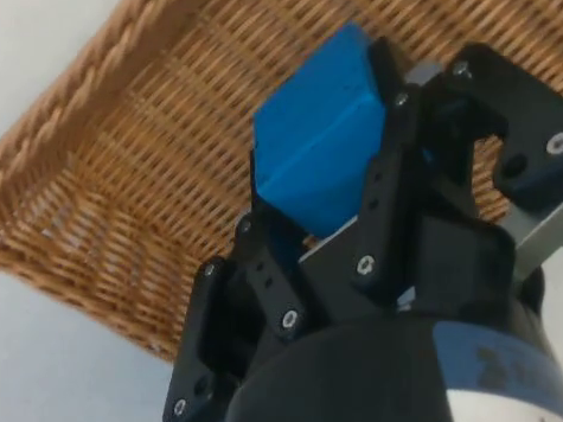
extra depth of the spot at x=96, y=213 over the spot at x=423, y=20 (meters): 0.068
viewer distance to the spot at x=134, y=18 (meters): 0.247
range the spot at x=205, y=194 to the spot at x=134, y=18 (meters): 0.128
